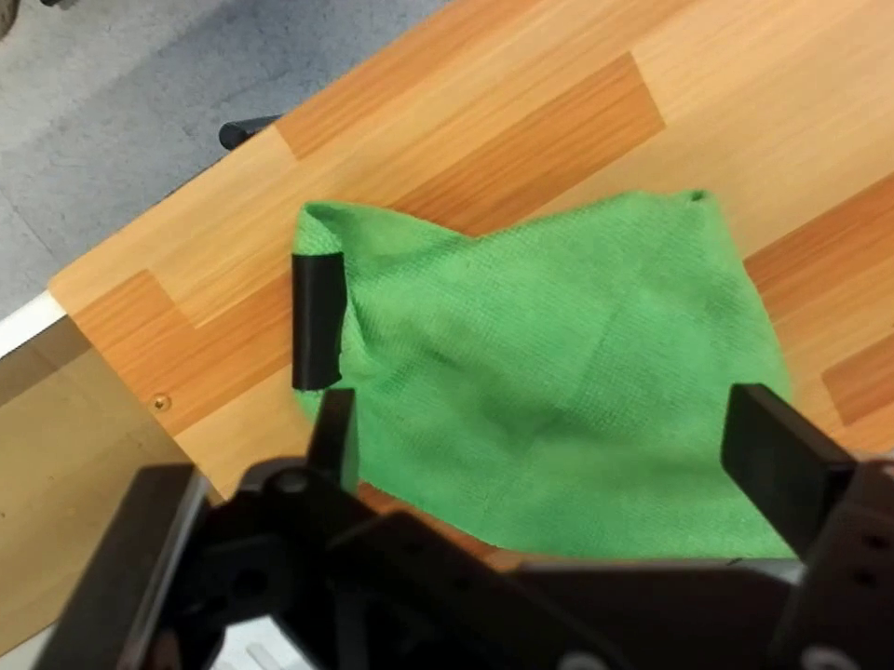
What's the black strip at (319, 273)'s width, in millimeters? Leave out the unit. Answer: 17
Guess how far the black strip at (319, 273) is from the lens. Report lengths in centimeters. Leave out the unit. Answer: 23.6
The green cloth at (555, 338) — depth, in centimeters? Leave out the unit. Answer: 21.9
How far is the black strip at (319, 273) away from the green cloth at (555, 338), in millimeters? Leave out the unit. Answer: 83
